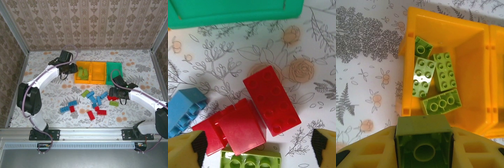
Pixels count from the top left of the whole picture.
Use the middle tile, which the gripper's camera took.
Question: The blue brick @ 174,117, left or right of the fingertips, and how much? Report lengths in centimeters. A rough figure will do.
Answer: Left by 8 cm.

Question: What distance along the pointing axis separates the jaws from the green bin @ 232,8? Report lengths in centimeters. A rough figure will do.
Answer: About 6 cm.

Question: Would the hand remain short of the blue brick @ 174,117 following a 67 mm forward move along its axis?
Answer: Nope.

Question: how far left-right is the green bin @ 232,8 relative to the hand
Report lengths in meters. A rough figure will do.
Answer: Left by 0.02 m.

